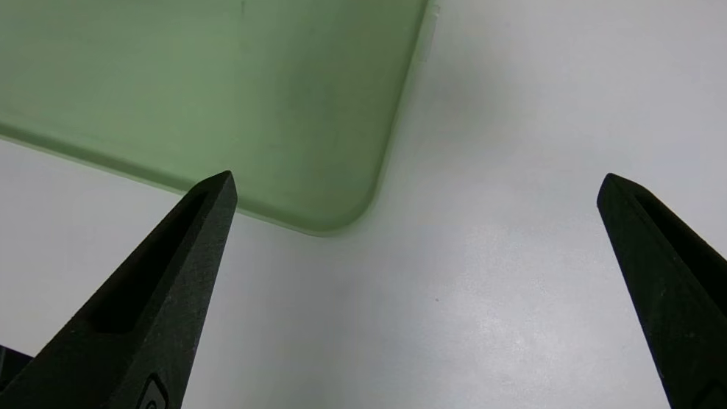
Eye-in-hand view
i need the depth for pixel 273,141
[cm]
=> 28.2 centimetres.
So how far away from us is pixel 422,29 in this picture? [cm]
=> 26.3 centimetres.
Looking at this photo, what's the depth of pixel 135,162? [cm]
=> 29.8 centimetres.
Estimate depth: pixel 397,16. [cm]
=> 26.4 centimetres.
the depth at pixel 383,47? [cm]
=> 26.7 centimetres.
